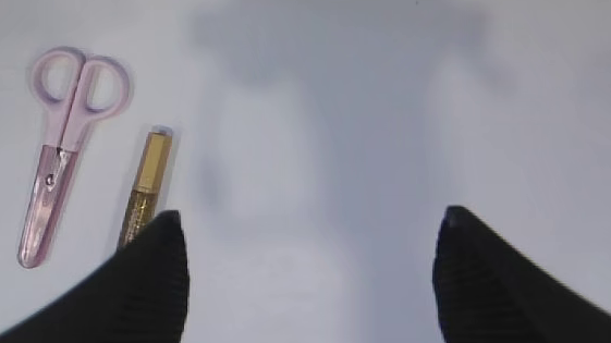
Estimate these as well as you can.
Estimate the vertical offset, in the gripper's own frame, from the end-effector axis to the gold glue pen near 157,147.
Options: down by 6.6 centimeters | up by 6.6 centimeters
down by 6.6 centimeters
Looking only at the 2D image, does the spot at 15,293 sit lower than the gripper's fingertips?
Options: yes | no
yes
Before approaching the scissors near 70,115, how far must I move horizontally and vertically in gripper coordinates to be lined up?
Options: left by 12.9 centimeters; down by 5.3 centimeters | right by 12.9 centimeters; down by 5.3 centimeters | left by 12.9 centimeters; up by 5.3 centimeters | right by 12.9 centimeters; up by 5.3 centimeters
left by 12.9 centimeters; down by 5.3 centimeters
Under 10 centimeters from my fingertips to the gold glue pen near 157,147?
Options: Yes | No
No
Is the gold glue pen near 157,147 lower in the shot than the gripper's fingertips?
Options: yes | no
no
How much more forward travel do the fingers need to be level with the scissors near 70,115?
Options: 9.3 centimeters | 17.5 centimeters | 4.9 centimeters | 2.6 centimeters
17.5 centimeters
